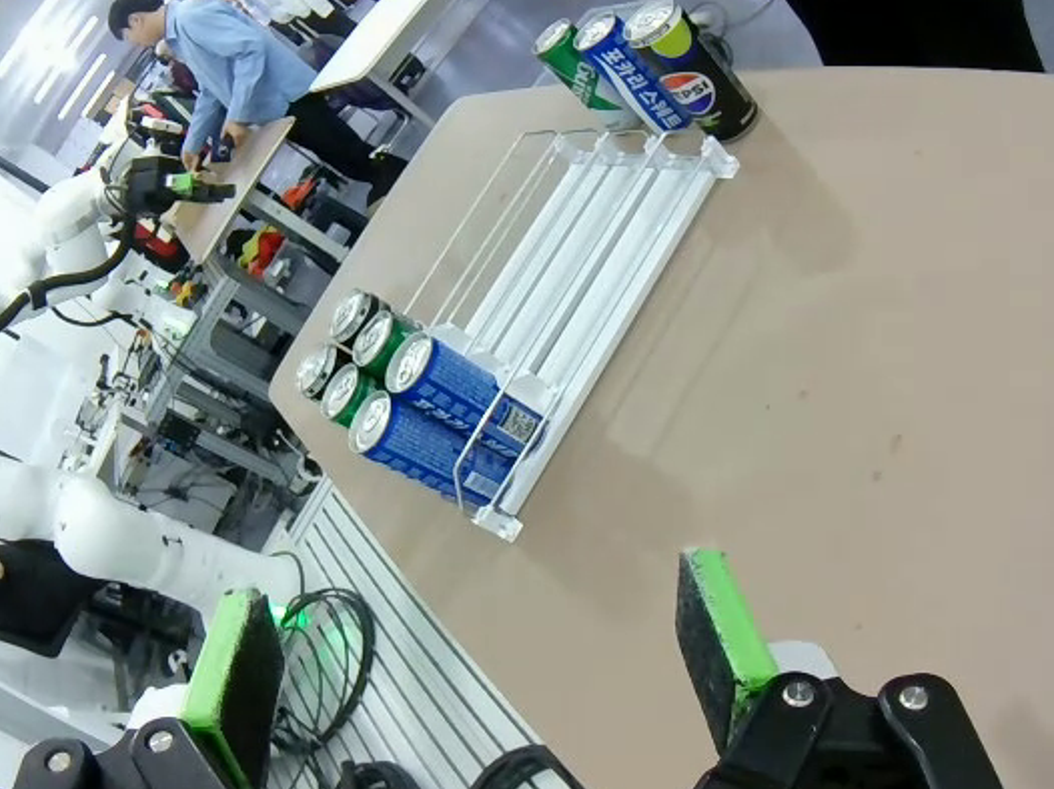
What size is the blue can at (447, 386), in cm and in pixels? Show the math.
Physical span ≈ 13.1 cm
Edges: (394, 354), (532, 438)
Span in the image = sqrt((532 - 394)^2 + (438 - 354)^2) = 162 px
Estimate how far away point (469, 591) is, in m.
0.592
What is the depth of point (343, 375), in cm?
61.2
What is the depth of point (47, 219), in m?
0.964
